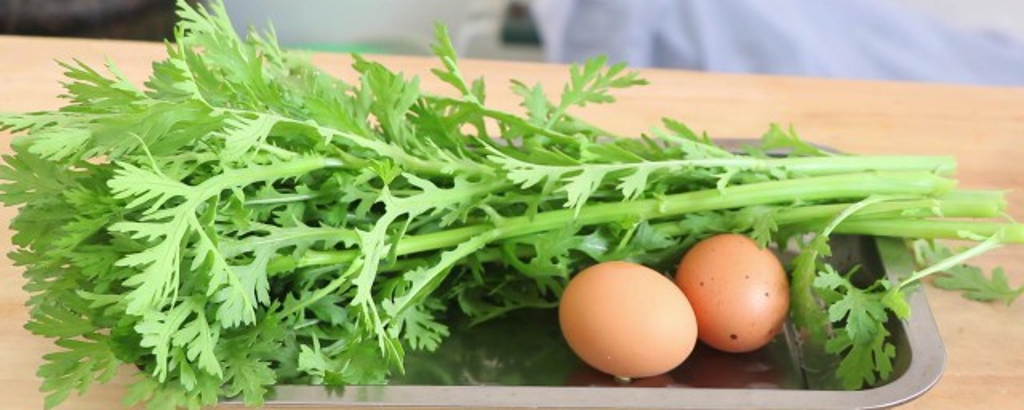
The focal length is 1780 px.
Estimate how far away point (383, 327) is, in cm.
66.6
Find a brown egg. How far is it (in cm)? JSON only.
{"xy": [626, 321], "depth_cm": 69.3}
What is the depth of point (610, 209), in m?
0.72
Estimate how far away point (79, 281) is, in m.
0.67
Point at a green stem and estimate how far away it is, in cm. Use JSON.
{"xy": [664, 210], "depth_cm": 72.5}
